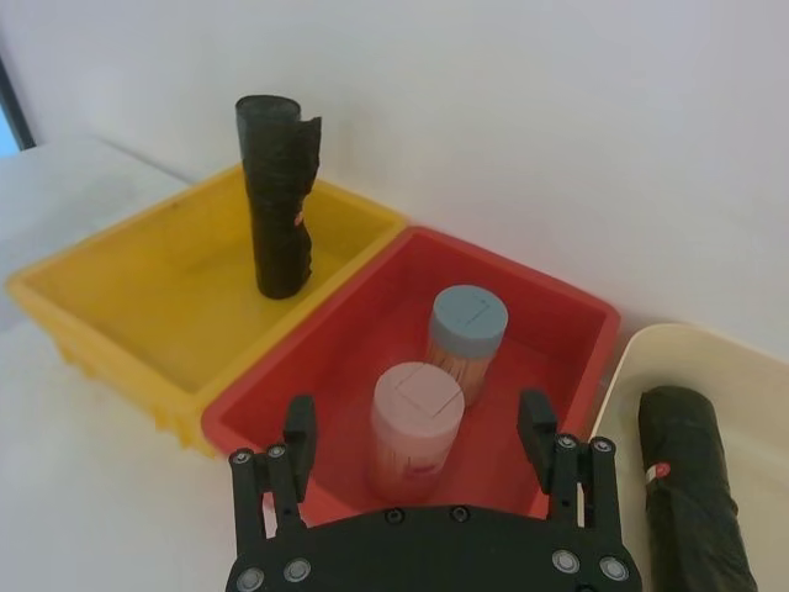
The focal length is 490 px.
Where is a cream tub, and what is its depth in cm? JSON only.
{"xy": [751, 395], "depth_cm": 33.5}
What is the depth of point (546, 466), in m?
0.144
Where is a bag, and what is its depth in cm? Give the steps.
Position in the image: (692, 493)
Edges: (647, 494), (730, 487)
Apparent size = √((730 − 647)² + (494 − 487)²) = 83 px
Physical size ≈ 4.8 cm
Distance from the camera = focal length × physical size / apparent size = 490 × 4.8 / 83 = 28.3 cm
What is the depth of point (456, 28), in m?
0.326
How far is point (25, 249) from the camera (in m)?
0.439
